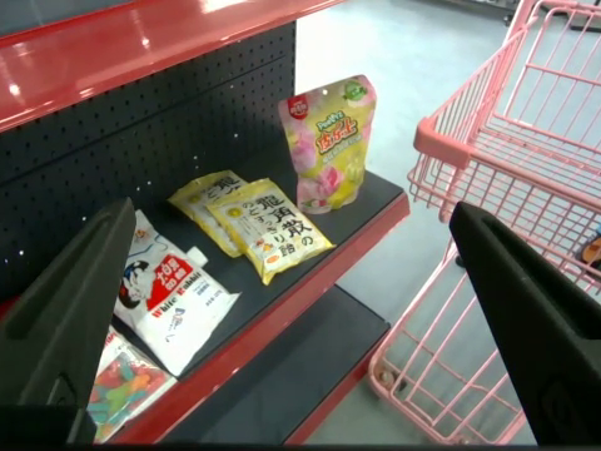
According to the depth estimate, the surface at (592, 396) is 7.9 cm from the camera.
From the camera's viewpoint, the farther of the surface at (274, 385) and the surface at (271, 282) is the surface at (274, 385).
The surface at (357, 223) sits 67.2 cm from the camera.
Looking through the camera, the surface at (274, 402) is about 83.3 cm away.
